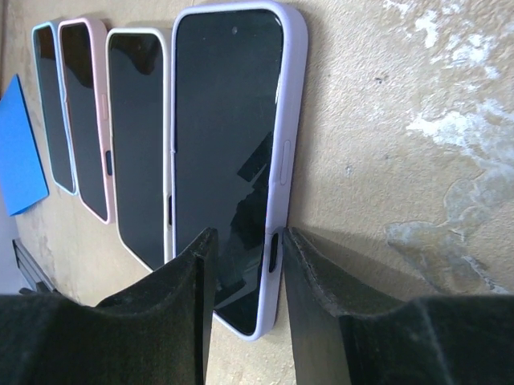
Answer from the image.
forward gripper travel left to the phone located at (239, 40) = 52 mm
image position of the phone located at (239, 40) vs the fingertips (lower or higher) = Higher
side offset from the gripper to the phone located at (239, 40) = Left: 4 mm
